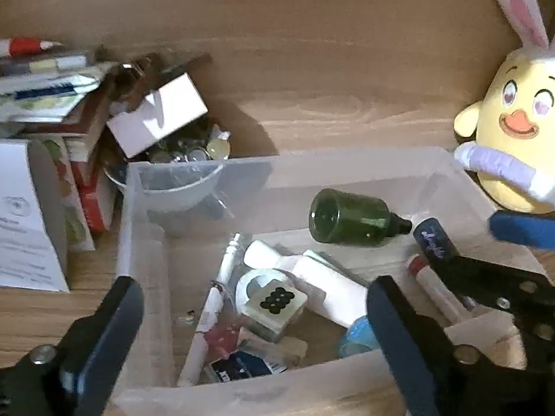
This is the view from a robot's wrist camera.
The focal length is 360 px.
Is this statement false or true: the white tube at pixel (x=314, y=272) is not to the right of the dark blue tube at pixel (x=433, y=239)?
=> True
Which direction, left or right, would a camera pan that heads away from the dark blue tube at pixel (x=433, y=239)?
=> Left
